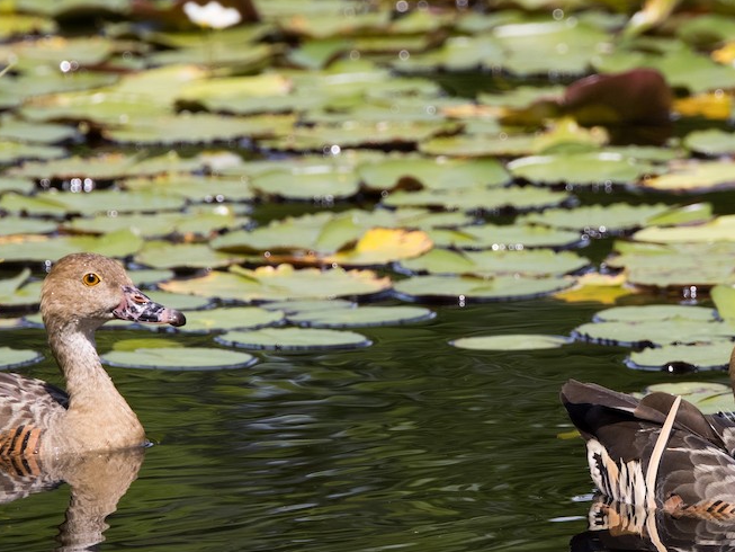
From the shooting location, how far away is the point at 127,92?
2644 centimetres

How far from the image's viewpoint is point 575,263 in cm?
1935

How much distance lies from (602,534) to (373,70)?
48.6ft

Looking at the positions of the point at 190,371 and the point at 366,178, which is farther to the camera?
the point at 366,178

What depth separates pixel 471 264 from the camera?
19425mm

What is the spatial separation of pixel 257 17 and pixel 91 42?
4.35 ft

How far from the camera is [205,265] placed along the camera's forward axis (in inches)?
771

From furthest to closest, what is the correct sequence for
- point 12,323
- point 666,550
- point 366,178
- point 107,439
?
point 366,178, point 12,323, point 107,439, point 666,550

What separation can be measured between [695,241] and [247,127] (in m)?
5.57

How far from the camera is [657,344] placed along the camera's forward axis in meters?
16.8

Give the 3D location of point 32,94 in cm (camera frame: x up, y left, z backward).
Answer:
(122, 224, -2707)

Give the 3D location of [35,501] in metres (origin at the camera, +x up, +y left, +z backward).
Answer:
(-0.80, 1.17, -14.29)

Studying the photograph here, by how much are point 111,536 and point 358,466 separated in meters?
1.48

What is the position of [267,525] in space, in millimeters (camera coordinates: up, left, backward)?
(-797, 320, -12930)

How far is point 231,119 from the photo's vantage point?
25.6 metres

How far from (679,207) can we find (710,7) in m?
8.84

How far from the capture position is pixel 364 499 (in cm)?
1347

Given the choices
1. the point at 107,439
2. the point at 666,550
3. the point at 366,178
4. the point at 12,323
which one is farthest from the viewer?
the point at 366,178

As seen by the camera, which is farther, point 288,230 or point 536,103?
point 536,103

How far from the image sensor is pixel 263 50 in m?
29.1

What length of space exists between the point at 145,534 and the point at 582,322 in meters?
5.19

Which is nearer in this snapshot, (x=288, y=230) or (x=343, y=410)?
(x=343, y=410)

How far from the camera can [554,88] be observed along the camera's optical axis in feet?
90.8
